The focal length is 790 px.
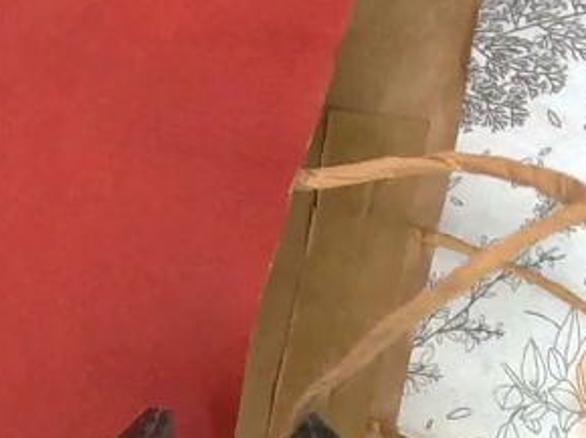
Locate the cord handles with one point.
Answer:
[504,257]

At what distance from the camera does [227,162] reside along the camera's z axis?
0.183 m

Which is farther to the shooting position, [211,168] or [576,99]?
[576,99]

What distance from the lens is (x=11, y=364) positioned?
0.194 m

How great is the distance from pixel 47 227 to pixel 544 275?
0.168 m

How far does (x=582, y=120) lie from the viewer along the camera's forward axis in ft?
0.915

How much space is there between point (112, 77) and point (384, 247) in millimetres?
132

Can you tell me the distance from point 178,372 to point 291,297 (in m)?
0.135

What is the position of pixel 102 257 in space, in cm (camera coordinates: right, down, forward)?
(-4.6, 0.9, 18.8)

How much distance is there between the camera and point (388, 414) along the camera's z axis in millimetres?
285

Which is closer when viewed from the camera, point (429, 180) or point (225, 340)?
point (225, 340)

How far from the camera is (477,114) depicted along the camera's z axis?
294 millimetres

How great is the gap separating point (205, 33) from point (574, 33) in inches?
5.90

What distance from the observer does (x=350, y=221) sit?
0.990 ft

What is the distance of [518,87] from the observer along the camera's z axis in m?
0.289

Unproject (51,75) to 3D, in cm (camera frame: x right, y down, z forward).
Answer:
(-6.2, -3.7, 20.6)

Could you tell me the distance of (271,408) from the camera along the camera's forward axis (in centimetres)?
30.2

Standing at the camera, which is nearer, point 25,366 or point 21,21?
point 25,366
